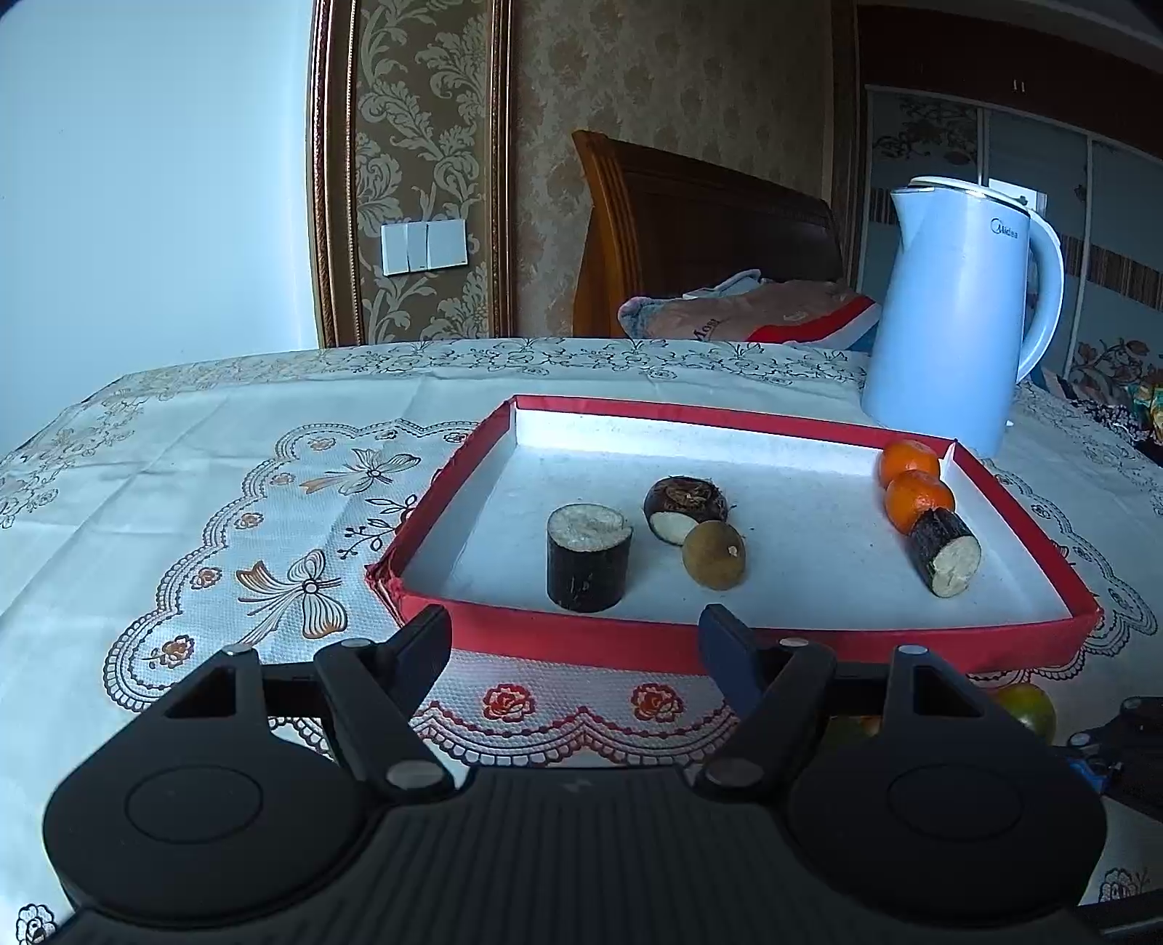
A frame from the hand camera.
Q1. Before grasping, the arm should get the white kettle into the image centre. Should the camera yaw left or right?
A1. right

Q2. If the goal is to get the tray @ (829,569) nearer the photo's vertical midline, should I tap its right or left side?
A2. right

Q3. Which direction, right or left, would you tug the white kettle to get it farther from the middle of the image?
A3. right

